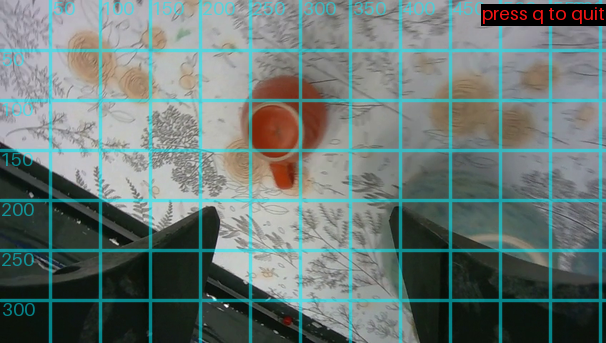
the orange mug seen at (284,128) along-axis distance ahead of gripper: 2.5 inches
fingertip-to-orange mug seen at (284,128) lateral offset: 0.5 inches to the left
